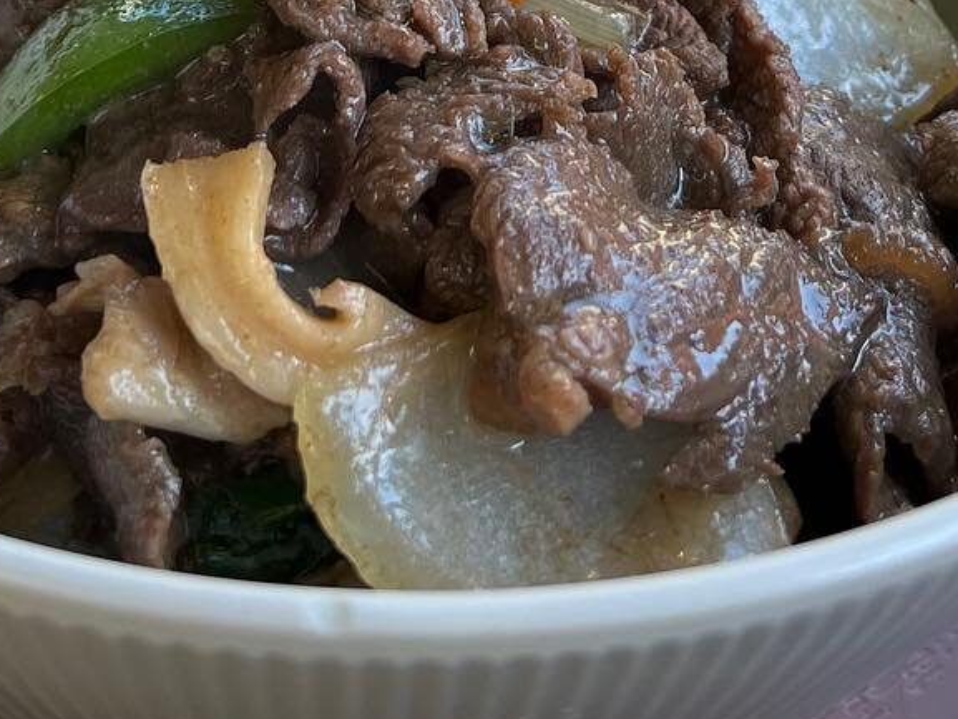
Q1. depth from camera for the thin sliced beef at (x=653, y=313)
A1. 9.8 inches.

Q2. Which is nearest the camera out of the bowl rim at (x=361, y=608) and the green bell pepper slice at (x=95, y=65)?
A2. The bowl rim.

